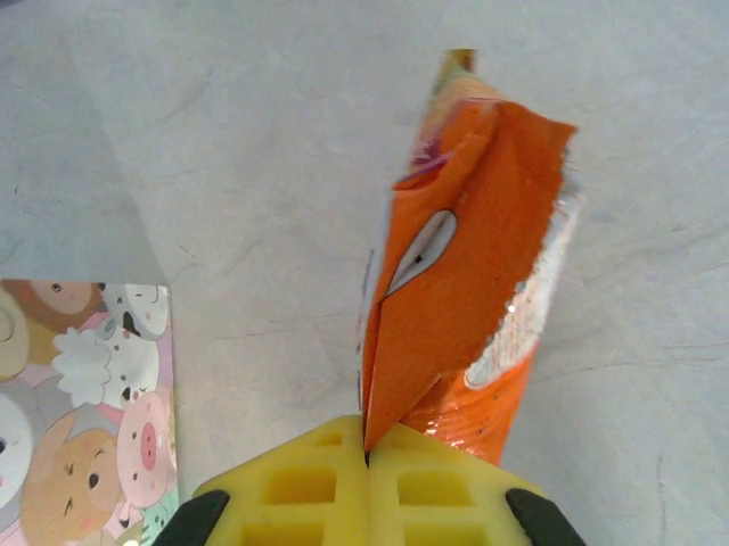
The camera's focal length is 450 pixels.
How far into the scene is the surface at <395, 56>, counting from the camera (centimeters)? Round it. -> 28 cm
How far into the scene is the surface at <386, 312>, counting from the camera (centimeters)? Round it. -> 8 cm
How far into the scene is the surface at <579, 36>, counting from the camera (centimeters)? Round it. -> 24 cm
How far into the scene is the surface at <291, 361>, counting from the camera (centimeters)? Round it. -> 29 cm
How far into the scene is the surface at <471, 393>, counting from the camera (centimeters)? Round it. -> 9 cm
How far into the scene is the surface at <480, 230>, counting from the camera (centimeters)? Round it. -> 8 cm
